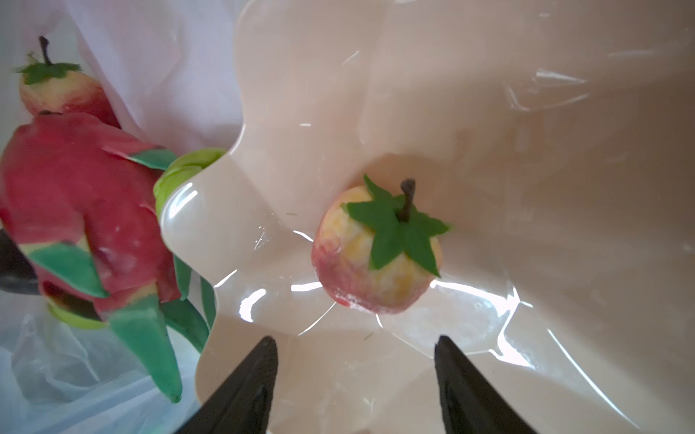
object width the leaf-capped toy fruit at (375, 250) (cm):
5.3
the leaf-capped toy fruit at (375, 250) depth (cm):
9.3
